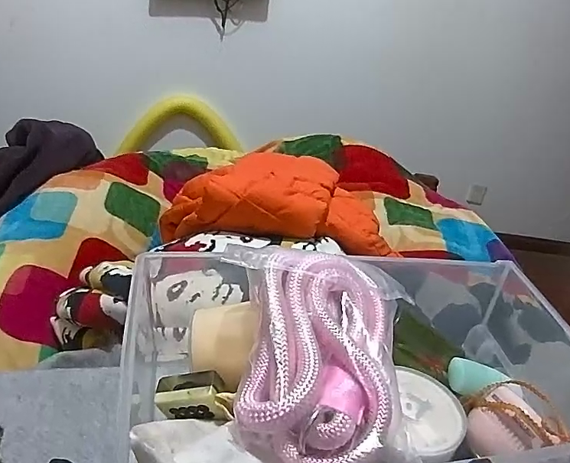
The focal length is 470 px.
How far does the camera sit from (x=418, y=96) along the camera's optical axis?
1810 millimetres

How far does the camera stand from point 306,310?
0.210 m

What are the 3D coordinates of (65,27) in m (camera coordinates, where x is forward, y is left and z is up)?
(1.463, 0.765, 0.777)

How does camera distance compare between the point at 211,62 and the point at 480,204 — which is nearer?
the point at 211,62

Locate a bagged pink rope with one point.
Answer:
(317, 368)

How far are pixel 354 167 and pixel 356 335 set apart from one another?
0.770m

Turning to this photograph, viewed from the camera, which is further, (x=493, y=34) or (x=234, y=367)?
(x=493, y=34)

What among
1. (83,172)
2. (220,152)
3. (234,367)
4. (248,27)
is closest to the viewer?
(234,367)

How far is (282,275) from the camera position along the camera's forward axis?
0.219m

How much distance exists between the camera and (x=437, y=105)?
6.030ft

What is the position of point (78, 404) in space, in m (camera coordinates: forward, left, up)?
(0.240, 0.120, -0.096)

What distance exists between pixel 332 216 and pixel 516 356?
0.281 meters

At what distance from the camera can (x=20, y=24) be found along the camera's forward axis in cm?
141.0

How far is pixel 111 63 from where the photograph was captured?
1.562m

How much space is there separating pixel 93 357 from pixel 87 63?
4.763ft

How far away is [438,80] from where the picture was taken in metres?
1.787

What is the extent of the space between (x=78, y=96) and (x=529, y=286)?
168.5cm

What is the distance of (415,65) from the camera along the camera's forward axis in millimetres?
1749
